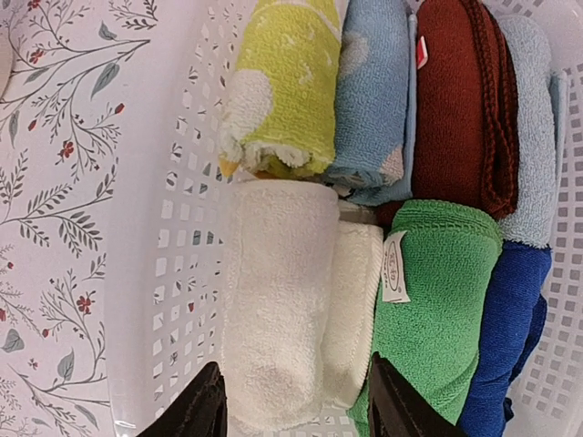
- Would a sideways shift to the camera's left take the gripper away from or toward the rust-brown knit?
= away from
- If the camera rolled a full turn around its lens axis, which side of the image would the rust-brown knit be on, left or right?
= right
